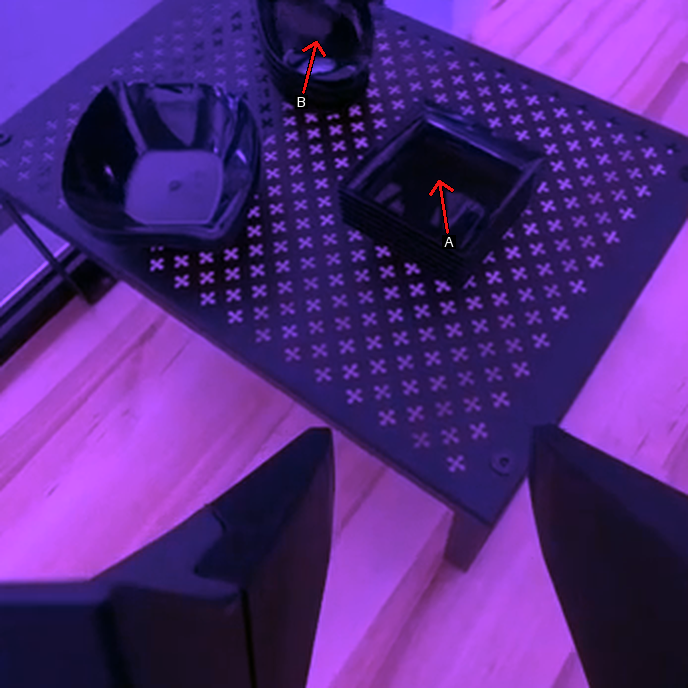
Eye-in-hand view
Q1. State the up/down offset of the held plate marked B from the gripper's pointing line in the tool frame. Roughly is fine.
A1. up 9 cm

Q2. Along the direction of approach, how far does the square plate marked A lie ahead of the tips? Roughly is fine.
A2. 18 cm

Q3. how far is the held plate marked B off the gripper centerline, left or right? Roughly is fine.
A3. left 4 cm

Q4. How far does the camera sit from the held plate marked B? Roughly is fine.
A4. 32 cm

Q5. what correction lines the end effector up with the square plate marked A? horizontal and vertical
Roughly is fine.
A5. right 1 cm, then up 3 cm

